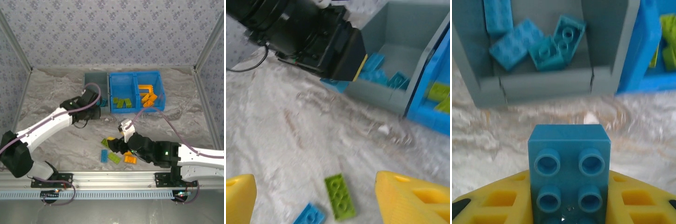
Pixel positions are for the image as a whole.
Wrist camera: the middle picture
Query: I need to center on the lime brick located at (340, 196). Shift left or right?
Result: I'd say right.
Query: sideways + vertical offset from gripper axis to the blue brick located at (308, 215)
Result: Just 8 mm left and 182 mm down.
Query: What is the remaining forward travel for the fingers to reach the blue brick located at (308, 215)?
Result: Roughly 108 mm.
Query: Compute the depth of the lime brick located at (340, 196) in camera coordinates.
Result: 277 mm from the camera.
